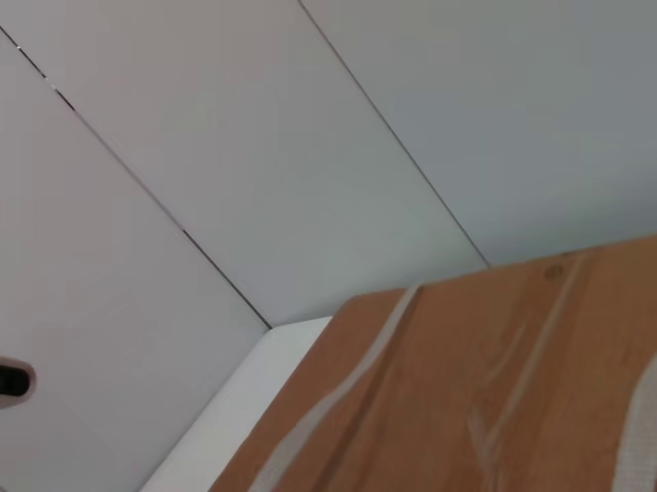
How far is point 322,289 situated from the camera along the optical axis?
35.90 inches

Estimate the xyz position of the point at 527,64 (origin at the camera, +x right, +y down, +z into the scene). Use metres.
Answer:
(0.166, -0.159, 0.543)

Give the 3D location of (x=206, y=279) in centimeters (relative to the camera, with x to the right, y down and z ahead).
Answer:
(-20.4, 5.1, 98.4)

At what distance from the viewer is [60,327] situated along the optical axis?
843mm

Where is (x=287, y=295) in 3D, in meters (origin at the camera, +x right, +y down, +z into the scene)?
(-0.074, 0.076, 0.965)

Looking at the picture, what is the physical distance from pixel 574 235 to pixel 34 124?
2.331 feet

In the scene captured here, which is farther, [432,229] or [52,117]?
[52,117]

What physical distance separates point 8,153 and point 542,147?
678 millimetres

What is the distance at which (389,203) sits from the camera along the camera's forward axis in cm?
74.1

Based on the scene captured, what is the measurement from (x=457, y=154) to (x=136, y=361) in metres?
0.552

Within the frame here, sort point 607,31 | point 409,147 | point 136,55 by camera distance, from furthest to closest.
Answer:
point 136,55 > point 409,147 > point 607,31

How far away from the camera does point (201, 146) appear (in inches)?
33.10

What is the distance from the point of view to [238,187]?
85.7 centimetres

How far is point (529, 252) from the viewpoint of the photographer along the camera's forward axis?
0.671m

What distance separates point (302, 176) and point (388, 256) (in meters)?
0.151

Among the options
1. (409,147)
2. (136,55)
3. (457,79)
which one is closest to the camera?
(457,79)

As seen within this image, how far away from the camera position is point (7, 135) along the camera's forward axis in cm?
83.9

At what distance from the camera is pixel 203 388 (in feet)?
3.150

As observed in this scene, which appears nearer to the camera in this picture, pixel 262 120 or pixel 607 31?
pixel 607 31

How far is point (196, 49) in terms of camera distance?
29.20 inches

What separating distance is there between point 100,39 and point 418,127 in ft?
1.439

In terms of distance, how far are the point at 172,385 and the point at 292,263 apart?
0.256 meters

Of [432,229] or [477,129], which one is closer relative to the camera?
[477,129]
